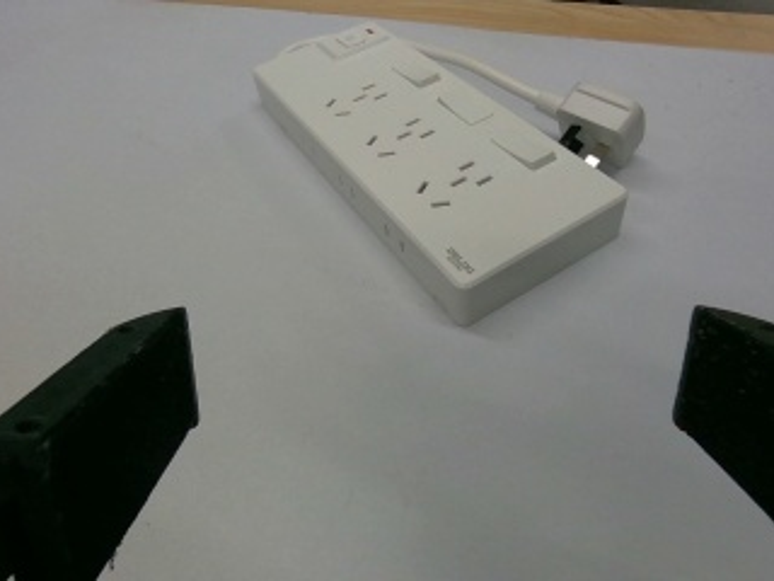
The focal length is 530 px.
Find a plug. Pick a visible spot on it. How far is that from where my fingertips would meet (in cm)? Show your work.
Where the fingertips would meet: at (427, 320), depth ≈ 11.2 cm
Plug: at (598, 114), depth ≈ 23.4 cm
Forward = object depth - fingertip depth = 23.4 - 11.2 = 12.2 cm
Right of the fingertips ≈ 8.6 cm
Down from the fingertips ≈ -8.5 cm
Straight-line distance = √(forward² + right² + down²) = √(12.2² + 8.6² + (-8.5)²) = 17.2 cm
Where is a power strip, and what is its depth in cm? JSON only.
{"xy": [487, 209], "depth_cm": 21.5}
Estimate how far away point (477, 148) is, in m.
0.240
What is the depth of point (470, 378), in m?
0.196
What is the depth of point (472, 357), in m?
0.201
